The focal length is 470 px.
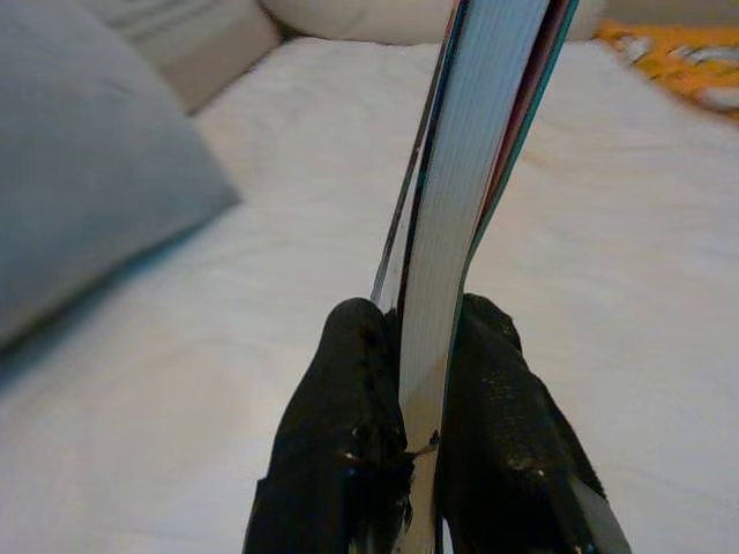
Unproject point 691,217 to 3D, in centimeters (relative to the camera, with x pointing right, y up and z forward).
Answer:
(32.4, 5.8, 46.8)

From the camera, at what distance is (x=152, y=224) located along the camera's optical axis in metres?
0.365

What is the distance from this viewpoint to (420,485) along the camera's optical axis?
0.223 ft

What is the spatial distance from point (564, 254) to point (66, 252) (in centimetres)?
39.4

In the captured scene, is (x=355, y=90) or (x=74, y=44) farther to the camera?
(x=355, y=90)

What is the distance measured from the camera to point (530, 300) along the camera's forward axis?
0.376 meters

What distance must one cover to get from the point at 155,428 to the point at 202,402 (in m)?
0.031

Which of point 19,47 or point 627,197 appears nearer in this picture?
point 19,47

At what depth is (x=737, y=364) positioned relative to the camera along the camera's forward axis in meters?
0.325

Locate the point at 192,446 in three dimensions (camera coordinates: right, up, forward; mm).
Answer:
(-105, -102, 275)

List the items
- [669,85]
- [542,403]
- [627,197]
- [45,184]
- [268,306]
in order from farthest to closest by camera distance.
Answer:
1. [669,85]
2. [627,197]
3. [268,306]
4. [45,184]
5. [542,403]

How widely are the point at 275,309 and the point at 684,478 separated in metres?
0.284

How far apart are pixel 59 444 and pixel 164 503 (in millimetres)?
81

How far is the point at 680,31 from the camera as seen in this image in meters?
0.972

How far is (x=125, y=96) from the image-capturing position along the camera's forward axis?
1.181ft

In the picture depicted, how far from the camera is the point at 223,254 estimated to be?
419mm

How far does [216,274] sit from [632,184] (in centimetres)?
45.7

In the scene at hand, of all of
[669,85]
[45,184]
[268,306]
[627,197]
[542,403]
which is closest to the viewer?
[542,403]

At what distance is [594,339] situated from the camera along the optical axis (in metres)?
0.343

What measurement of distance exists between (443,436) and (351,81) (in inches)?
32.86

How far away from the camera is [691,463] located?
270 millimetres

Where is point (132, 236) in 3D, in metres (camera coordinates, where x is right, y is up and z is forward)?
(-0.178, 0.029, 0.347)

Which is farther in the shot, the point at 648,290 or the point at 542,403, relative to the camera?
the point at 648,290
